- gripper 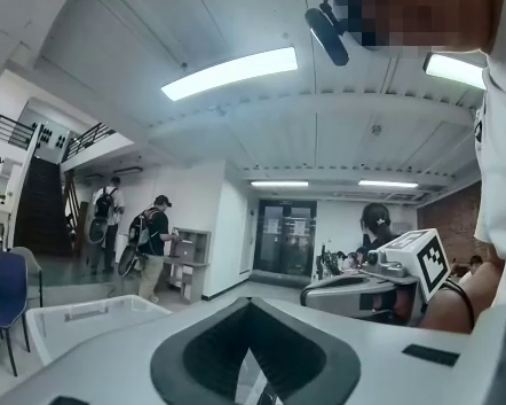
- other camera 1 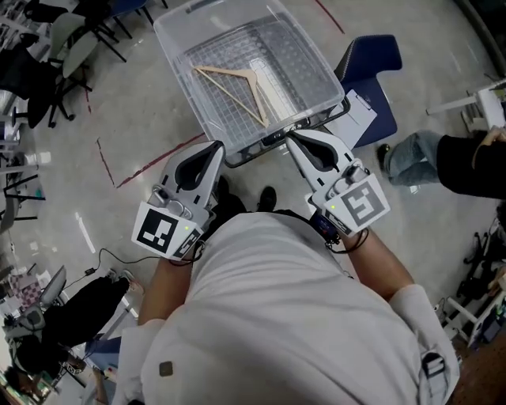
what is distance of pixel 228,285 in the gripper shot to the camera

3.70 meters

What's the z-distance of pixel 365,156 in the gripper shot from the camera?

2.84 meters

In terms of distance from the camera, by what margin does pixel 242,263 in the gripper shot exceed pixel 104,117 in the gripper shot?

2.48 meters

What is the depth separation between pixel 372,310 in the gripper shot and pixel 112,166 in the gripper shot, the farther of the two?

3.85 meters

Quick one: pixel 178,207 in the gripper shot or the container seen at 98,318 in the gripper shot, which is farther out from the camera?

Pixel 178,207 in the gripper shot

